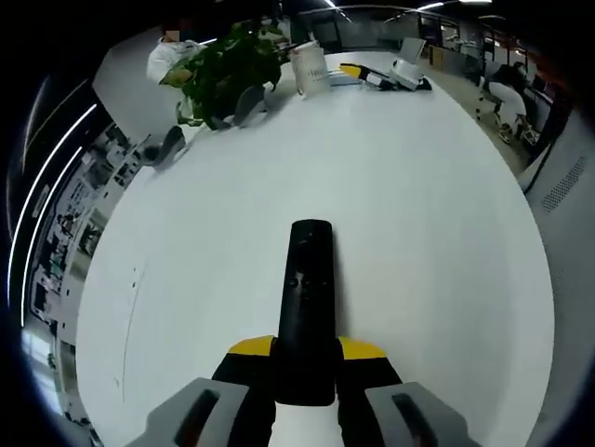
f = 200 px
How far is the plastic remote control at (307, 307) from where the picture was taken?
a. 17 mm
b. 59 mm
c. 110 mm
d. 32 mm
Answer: c. 110 mm
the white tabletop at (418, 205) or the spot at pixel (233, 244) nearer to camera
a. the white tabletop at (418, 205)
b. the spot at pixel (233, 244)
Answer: a. the white tabletop at (418, 205)
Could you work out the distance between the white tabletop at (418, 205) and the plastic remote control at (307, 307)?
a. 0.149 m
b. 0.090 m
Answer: a. 0.149 m
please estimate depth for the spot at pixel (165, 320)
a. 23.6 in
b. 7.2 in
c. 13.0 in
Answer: b. 7.2 in
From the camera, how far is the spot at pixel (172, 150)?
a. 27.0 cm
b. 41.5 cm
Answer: b. 41.5 cm
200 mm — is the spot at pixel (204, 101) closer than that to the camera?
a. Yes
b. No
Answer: b. No
